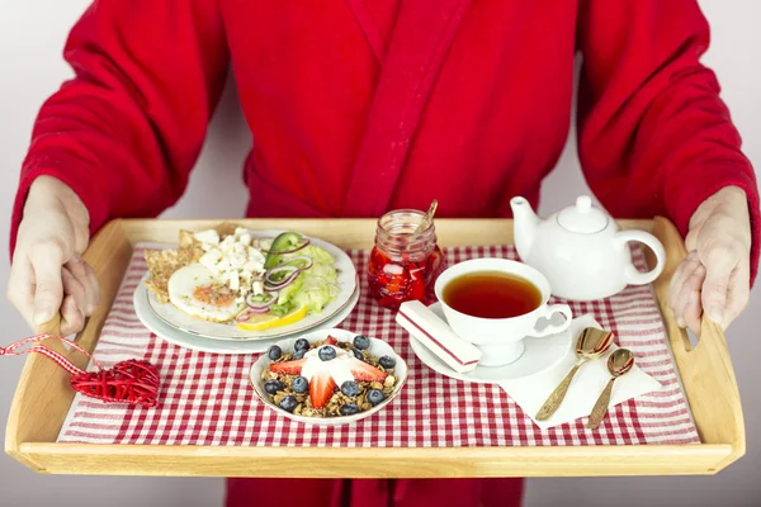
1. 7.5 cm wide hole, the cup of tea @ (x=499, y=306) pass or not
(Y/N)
N
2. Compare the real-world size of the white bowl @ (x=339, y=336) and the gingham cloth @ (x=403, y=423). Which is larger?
the gingham cloth
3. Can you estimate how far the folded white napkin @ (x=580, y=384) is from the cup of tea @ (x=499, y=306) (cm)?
8.7 cm
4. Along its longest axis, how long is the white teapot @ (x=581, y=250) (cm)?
12.4 cm
